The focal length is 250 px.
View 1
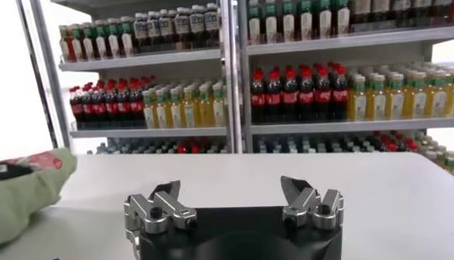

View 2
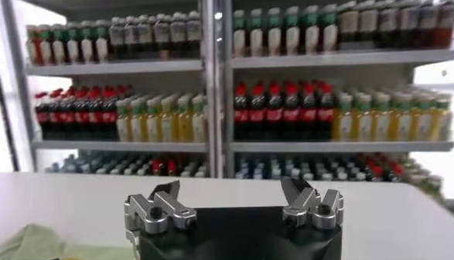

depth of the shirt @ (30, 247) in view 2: 1.2 feet
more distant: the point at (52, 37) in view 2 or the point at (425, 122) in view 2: The point at (52, 37) in view 2
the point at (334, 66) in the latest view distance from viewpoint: 4.2 feet
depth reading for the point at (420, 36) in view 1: 3.2 feet
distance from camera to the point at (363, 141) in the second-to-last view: 4.1 feet
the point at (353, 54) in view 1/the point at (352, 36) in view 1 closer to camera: The point at (352, 36) in view 1
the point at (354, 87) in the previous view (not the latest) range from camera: 3.5 feet
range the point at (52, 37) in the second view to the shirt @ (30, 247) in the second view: 3.7 feet
